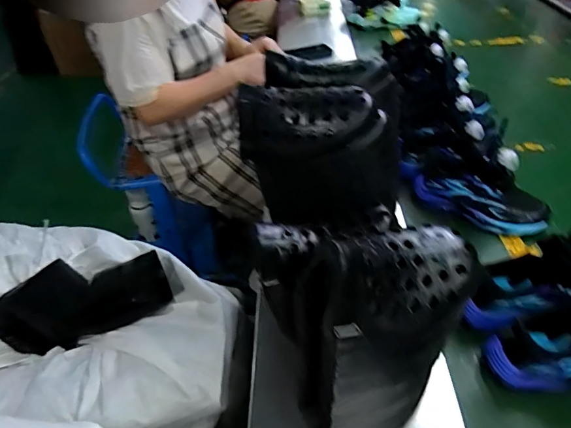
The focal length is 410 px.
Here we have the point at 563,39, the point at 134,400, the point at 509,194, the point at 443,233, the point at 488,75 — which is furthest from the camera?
the point at 563,39

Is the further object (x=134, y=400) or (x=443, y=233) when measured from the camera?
(x=134, y=400)

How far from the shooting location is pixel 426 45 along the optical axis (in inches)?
40.98

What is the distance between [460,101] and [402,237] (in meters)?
0.570

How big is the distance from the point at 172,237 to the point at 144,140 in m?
0.405

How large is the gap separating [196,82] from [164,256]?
0.375m

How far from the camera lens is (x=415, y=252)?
325mm

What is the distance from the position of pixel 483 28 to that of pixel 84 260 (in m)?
1.857

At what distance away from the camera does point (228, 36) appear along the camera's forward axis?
111.0 cm

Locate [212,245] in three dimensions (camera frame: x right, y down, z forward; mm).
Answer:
(-239, 104, 1359)

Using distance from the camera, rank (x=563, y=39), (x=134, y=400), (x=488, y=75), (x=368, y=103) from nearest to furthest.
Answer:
(x=368, y=103) < (x=134, y=400) < (x=488, y=75) < (x=563, y=39)

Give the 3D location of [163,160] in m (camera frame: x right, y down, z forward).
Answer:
(-0.303, -0.134, 1.030)

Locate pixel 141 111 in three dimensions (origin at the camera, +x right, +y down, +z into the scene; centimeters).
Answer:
(-30.5, -21.8, 87.8)

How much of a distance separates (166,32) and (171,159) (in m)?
0.296

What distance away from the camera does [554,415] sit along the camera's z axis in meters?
0.486

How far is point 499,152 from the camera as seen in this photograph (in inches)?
26.11

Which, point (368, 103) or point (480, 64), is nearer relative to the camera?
point (368, 103)

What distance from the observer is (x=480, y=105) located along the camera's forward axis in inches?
38.67

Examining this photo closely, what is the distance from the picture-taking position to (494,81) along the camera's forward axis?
1337mm

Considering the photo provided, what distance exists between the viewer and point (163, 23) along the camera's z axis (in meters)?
0.835

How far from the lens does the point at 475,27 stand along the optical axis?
182.7 centimetres

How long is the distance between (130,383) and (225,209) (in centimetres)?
65.1

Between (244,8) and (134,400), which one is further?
(244,8)
